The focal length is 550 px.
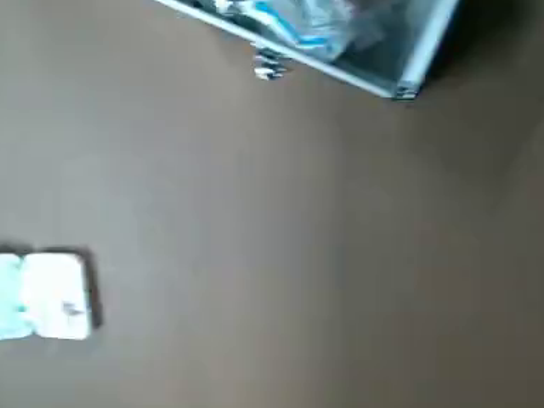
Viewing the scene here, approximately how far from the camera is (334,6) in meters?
0.490

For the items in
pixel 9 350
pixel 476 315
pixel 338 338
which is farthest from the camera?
pixel 9 350

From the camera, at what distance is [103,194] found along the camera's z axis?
656 mm

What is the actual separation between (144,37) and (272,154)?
0.606 feet

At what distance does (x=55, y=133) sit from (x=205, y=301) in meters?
0.261

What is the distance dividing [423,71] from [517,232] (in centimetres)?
22.5

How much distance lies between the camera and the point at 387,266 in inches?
23.37

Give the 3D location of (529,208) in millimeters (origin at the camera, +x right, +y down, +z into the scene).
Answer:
(264, 4, 548)

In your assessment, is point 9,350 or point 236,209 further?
point 9,350

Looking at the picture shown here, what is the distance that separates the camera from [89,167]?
0.653 metres

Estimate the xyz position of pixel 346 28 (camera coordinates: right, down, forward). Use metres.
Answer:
(0.067, -0.155, 0.496)

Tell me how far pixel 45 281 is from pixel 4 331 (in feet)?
0.303

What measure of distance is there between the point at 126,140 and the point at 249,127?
145 millimetres

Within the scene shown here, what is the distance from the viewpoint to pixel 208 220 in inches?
24.89

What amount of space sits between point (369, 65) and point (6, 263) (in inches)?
19.38

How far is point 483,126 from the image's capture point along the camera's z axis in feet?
1.785

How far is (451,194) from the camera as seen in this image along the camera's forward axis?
564 millimetres

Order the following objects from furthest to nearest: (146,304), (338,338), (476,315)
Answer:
(146,304), (338,338), (476,315)

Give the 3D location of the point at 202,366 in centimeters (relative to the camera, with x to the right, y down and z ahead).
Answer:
(-8.6, 20.2, 67.2)

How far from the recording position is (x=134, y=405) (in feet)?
2.321

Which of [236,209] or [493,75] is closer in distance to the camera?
[493,75]

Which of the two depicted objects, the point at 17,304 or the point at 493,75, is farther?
the point at 17,304

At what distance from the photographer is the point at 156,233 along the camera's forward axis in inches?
25.59
